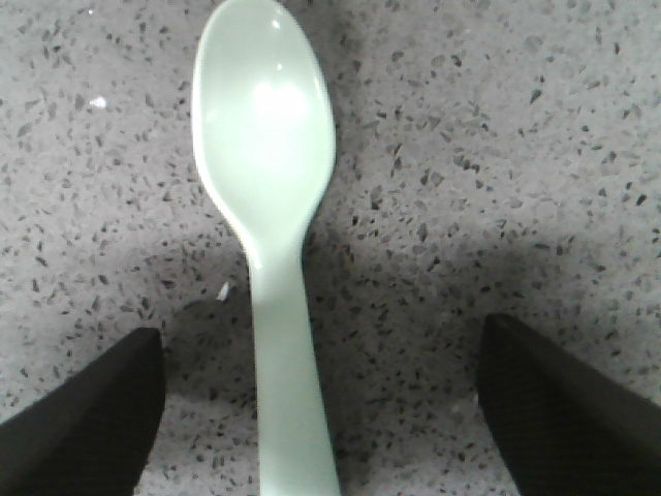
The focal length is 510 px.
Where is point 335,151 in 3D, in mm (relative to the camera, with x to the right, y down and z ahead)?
(4, -17, 120)

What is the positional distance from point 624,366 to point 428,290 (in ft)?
0.17

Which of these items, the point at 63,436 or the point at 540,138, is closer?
the point at 63,436

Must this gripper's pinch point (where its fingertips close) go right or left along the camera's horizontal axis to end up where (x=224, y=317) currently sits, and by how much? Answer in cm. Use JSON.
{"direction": "left", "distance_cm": 2.4}

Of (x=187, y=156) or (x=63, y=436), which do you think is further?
(x=187, y=156)

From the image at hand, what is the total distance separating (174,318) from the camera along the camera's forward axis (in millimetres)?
129

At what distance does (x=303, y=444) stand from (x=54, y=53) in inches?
4.47

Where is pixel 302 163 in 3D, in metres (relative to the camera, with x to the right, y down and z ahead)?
(-0.004, -0.014, 0.117)

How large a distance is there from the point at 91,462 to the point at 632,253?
12.4 centimetres

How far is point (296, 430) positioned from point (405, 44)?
0.10 meters

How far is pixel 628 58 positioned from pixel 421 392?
0.09m

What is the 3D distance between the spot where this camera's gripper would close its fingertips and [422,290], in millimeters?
30

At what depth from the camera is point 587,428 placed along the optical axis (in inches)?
3.15

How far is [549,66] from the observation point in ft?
0.41

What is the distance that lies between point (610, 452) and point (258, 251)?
0.248 feet

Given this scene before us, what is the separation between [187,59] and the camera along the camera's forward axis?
127mm

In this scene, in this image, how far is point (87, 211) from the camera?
12.9 cm

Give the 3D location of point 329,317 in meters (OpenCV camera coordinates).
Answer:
(0.003, 0.023, 0.128)

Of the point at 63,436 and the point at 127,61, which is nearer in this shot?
the point at 63,436

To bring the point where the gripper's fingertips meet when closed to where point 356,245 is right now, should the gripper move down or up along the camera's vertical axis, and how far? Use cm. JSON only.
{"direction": "up", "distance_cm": 2.5}

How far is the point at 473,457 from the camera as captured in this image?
0.13 metres

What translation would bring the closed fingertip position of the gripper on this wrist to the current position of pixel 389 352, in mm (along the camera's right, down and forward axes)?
(17, 2, 7)

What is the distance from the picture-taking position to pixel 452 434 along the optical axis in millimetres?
128

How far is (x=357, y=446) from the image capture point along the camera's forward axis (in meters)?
0.13

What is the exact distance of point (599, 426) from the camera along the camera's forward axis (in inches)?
3.03
